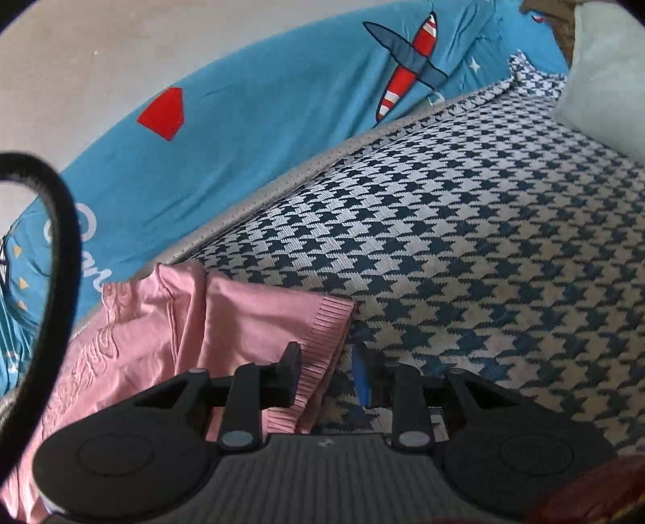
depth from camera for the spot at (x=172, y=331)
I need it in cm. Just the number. 21.1
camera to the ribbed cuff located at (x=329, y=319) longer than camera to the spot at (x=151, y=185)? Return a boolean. false
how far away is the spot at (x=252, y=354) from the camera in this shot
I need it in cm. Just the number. 17.7
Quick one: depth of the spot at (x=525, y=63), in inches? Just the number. 11.8
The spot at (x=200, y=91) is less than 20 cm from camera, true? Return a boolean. false
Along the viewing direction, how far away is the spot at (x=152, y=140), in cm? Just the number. 26.4
